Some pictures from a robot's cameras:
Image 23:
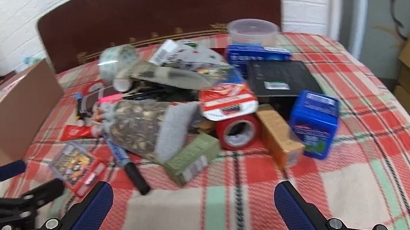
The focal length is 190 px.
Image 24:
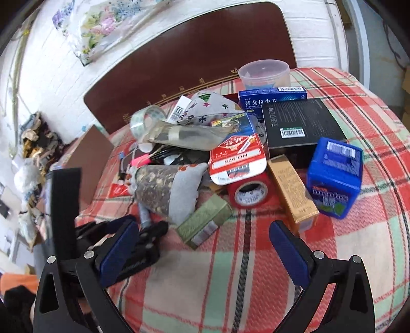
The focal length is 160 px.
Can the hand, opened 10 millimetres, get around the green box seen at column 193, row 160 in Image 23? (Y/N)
N
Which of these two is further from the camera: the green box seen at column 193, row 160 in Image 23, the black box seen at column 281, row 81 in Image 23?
The black box
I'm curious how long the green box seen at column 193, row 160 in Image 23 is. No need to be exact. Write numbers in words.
Sixty-three millimetres
